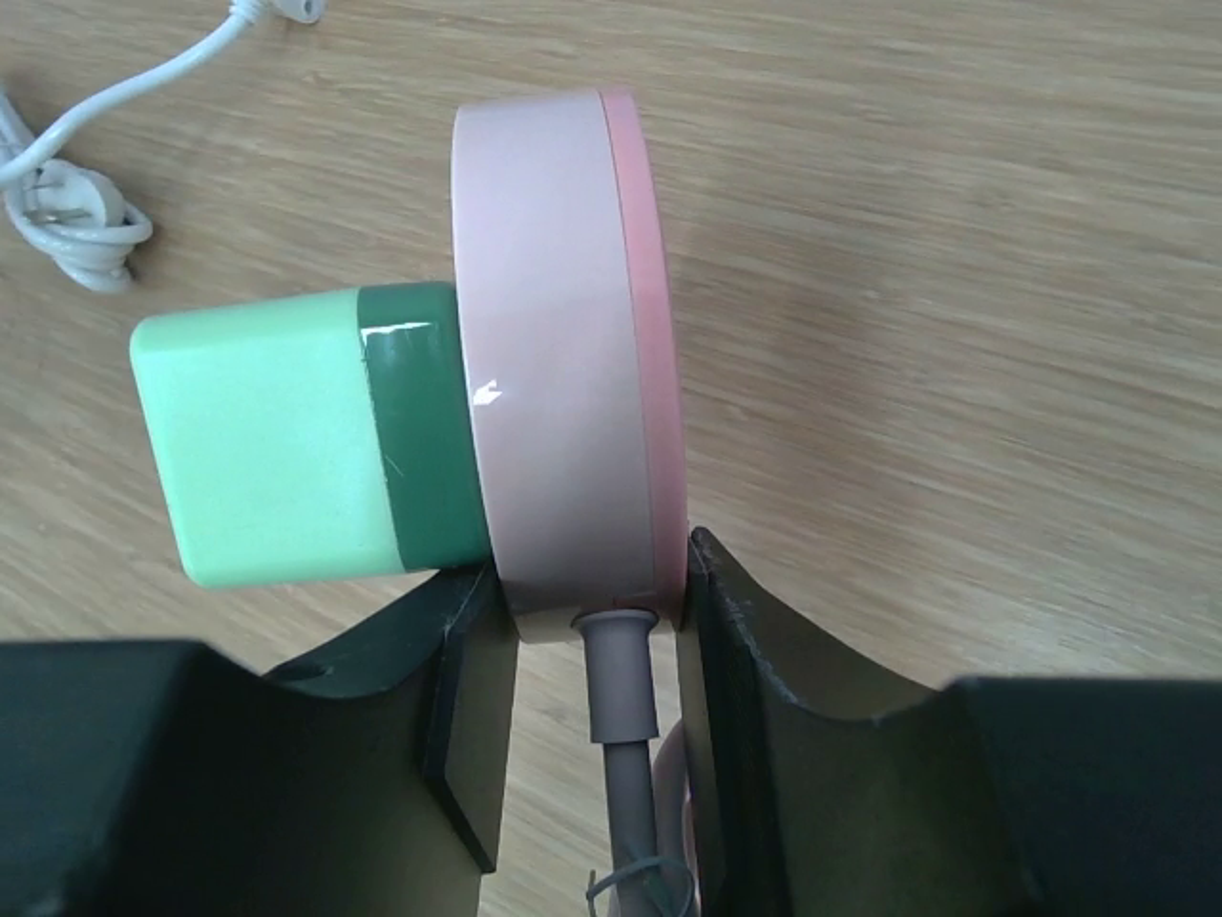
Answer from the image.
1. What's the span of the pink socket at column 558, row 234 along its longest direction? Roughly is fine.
7 cm
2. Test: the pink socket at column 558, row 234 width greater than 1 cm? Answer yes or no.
Yes
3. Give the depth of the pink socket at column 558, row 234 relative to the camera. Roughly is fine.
10 cm
